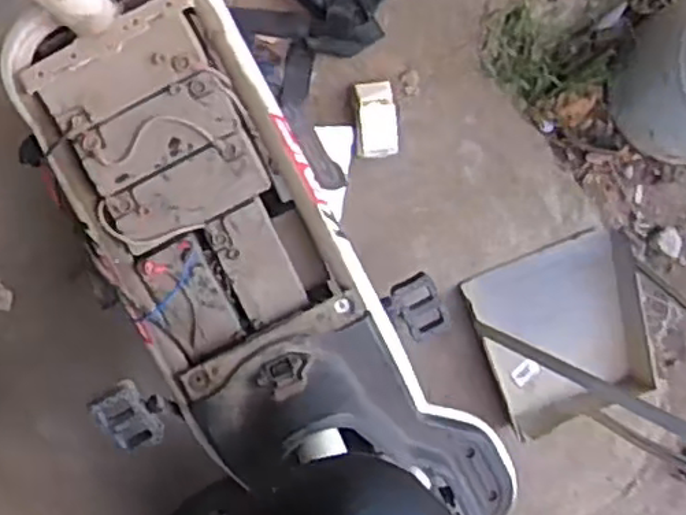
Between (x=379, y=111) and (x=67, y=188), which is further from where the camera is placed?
(x=379, y=111)

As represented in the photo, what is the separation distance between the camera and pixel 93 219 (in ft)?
2.937

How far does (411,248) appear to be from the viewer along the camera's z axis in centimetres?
127.5

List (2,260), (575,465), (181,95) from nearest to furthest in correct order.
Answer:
(181,95) < (2,260) < (575,465)

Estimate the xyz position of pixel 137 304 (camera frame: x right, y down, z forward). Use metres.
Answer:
(-0.236, 0.054, 0.908)

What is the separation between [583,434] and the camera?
144.8cm

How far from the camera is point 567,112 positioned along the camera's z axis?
134.9 centimetres

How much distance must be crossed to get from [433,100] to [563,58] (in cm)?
26.9

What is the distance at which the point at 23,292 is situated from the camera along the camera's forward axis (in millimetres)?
1153

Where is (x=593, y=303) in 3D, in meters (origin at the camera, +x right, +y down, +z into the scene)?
(0.405, 0.074, 1.344)

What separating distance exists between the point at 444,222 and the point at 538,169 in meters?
0.184

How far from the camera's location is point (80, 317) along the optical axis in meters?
1.182

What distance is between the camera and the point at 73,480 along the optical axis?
4.052 ft

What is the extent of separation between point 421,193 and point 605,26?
1.464 feet

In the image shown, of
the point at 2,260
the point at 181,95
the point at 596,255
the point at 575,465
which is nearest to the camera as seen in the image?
the point at 181,95

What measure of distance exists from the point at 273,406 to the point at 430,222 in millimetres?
484

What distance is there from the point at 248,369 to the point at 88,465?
48.9cm

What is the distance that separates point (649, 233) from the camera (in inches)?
59.13

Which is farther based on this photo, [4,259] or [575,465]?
[575,465]

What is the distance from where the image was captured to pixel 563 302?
136.3 centimetres

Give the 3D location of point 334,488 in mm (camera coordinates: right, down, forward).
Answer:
(-7, 173, 605)

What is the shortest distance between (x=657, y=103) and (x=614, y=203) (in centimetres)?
23.7

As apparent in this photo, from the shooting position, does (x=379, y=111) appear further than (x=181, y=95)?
Yes
